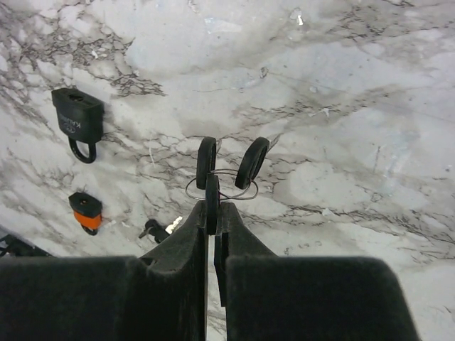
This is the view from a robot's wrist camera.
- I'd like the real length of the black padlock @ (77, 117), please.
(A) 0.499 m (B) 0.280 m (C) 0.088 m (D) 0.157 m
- C
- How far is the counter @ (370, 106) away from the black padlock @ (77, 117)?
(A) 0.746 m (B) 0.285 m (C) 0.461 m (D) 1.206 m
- B
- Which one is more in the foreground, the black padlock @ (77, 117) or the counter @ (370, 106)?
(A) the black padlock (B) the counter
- B
